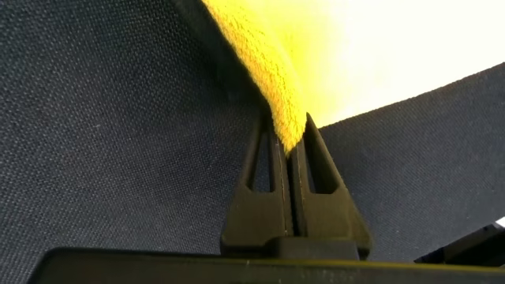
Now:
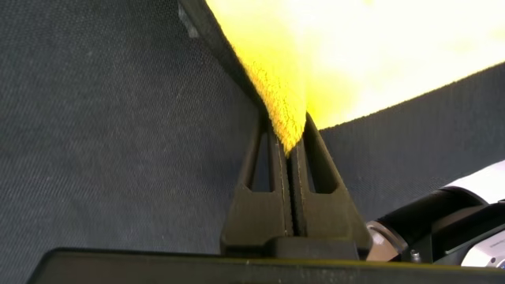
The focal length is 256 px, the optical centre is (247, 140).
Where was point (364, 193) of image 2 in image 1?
[398, 245]
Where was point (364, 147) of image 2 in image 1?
[407, 201]
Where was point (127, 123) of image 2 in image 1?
[144, 204]
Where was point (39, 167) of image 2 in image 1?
[28, 266]
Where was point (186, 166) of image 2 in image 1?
[214, 243]
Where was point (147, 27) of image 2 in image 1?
[173, 87]
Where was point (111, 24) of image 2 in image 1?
[125, 87]
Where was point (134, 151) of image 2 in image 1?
[152, 233]
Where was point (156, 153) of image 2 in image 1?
[179, 233]
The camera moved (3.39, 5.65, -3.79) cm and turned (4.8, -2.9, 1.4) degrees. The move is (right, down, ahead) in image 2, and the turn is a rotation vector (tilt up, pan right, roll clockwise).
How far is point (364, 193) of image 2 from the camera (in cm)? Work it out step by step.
Match in image 1: (398, 245)
Lens distortion: small
With the camera's turn undone = (398, 245) rotated by (-4.8, 2.9, -1.4) degrees = (426, 271)
Shift in y = 271 − 193 = 78 px
Pixels from centre = 271 − 140 = 131 px
Depth = (focal length × move down − pixels from centre × move ahead) ÷ shift = (256 × 5.65 − 131 × (-3.79)) ÷ 78 = (1446.4 − (-496.49)) ÷ 78 = 1942.89 ÷ 78 = 24.9 cm
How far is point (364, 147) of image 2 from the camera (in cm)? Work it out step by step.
Match in image 1: (407, 201)
Lens distortion: small
With the camera's turn undone = (407, 201) rotated by (-4.8, 2.9, -1.4) degrees = (432, 222)
Shift in y = 222 − 147 = 75 px
Pixels from centre = 222 − 140 = 82 px
Depth = (focal length × move down − pixels from centre × move ahead) ÷ shift = (256 × 5.65 − 82 × (-3.79)) ÷ 75 = (1446.4 − (-310.78)) ÷ 75 = 1757.18 ÷ 75 = 23.4 cm
